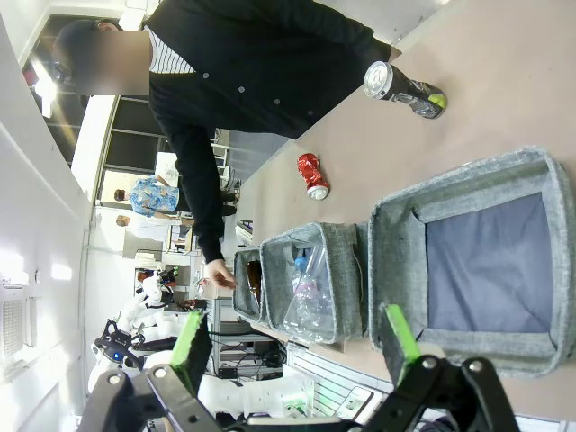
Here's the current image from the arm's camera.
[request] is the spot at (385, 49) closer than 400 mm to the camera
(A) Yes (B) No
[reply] (B)
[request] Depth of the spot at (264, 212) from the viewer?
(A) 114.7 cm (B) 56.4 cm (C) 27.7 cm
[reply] (A)
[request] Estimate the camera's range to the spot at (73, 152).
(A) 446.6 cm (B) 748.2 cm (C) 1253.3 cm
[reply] (A)
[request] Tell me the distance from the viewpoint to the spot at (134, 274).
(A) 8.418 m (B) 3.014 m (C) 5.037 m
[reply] (C)
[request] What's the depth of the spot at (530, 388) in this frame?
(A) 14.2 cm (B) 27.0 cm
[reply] (B)
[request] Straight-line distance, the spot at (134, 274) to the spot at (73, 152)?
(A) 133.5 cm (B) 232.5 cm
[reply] (B)
